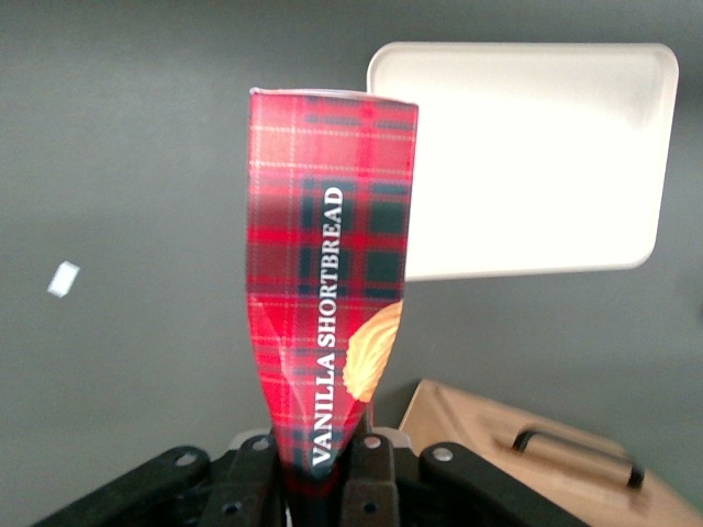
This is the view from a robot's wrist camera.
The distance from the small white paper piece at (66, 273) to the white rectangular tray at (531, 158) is 22.1 inches.
